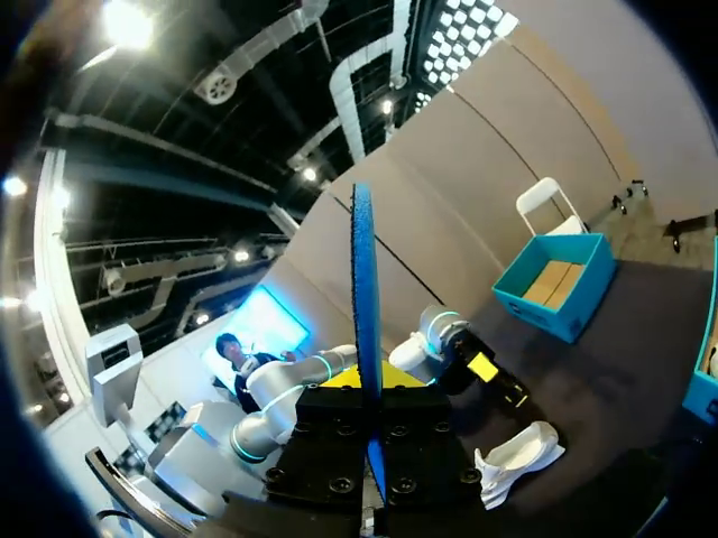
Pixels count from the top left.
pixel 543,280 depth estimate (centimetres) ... 74.7
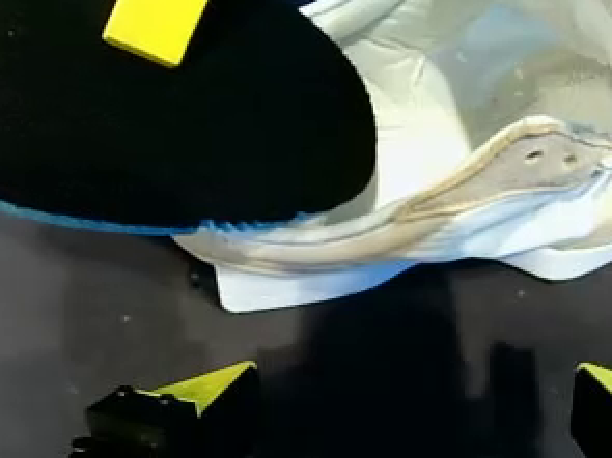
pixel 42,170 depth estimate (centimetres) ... 8.1
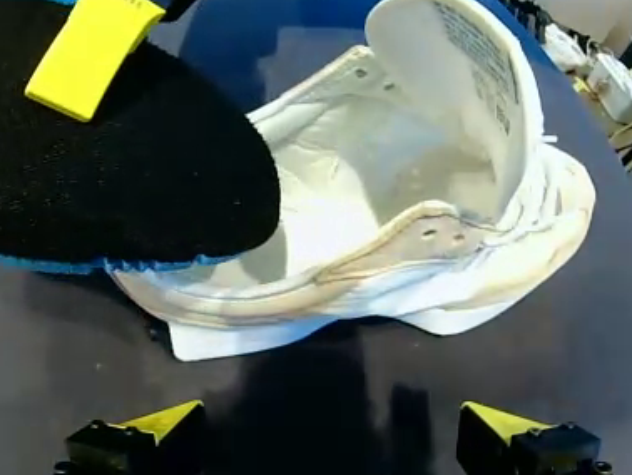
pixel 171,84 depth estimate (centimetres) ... 9.3
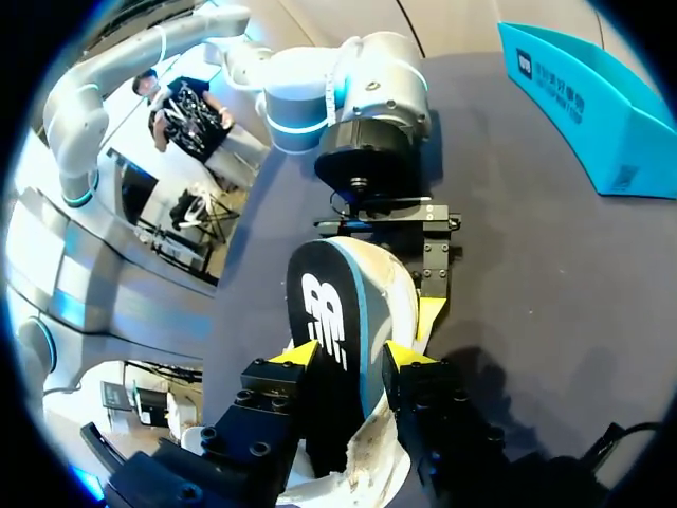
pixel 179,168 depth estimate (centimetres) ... 193.4
